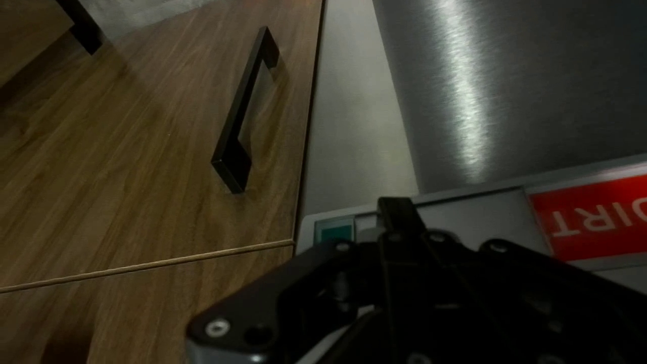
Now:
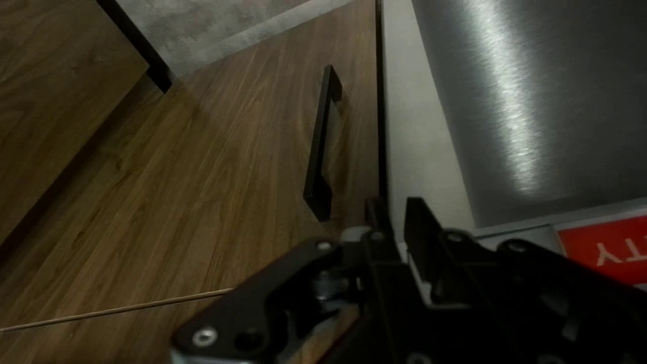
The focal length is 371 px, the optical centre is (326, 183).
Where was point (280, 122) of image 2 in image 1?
[209, 88]
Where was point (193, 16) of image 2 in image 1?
out of view
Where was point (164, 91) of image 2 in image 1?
[90, 52]
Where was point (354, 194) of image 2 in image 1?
[274, 164]
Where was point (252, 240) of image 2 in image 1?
[156, 214]
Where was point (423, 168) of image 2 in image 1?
[348, 135]
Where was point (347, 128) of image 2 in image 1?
[278, 95]
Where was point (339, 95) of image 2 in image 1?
[275, 61]
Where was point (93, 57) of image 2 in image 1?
out of view
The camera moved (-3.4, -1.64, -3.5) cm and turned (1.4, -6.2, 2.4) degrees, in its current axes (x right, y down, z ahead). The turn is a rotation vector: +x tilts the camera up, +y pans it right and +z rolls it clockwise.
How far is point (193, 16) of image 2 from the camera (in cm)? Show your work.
Match in image 1: out of view, so can't triangulate
Estimated depth ≈ 83.0 cm
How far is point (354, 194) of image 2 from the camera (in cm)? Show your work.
Match in image 1: (274, 164)
Lens distortion: small
Corrected for the turn = (274, 164) rotated by (-1.4, 6.2, -2.4) degrees = (314, 175)
Disparity in x = 314 - 354 = -40 px
Pixels from centre = 314 - 326 = -12 px
Depth = (focal length × move right - pixels from centre × move ahead) / disparity = (371 × (-3.4) - (-12) × (-3.5)) / (-40) = (-1261.4 - 42) / (-40) = -1303.4 / (-40) = 32.6 cm
